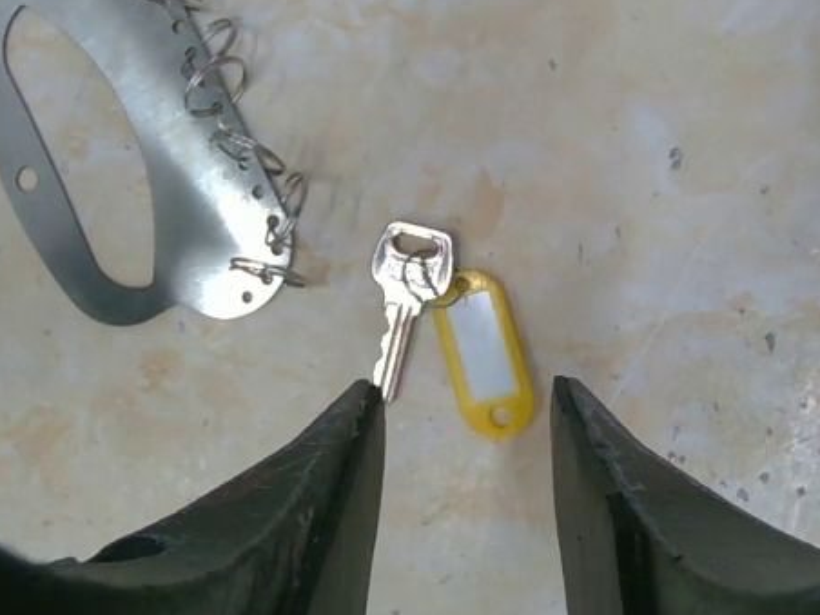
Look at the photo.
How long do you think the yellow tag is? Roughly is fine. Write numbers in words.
Five centimetres.

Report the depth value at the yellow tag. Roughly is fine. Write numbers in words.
Twenty-three centimetres.

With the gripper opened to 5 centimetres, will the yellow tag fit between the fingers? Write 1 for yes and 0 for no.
1

